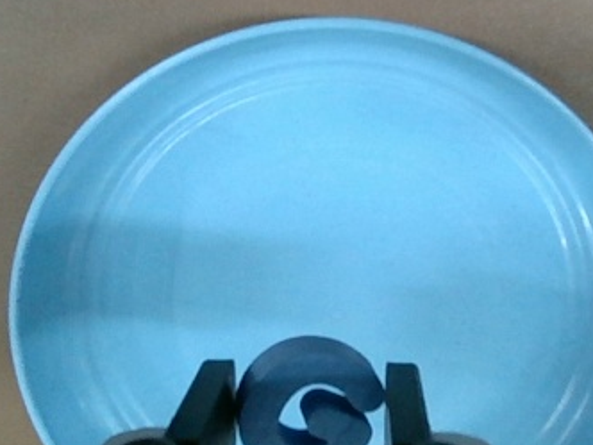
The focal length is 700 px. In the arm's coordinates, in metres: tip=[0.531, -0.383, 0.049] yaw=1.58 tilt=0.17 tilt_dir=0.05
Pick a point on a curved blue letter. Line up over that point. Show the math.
Curved blue letter: pixel (304, 433)
Where the gripper would land: (308, 421)
Offset right in the image ≈ -0.001 m
Offset up in the image ≈ 0.003 m
Image right, in the arm's axes = (cos(yaw), sin(yaw)) = (cos(1.58), sin(1.58)) = (-0.009, 1.000)
Image up, in the arm's axes = (-sin(yaw), cos(yaw)) = (-1.000, -0.009)
Move = offset right × image right + offset up × image up = -0.001 × (-0.009, 1.000) + 0.003 × (-1.000, -0.009) = (-0.003, -0.001) m
Goal = tip + move = (0.531, -0.383) + (-0.003, -0.001) = (0.528, -0.384) m
Length of the move = √((-0.003)² + (-0.001)²) = 0.003 m
Lined up before the move (within 0.02 m)? 0.003 < 0.02, so yes
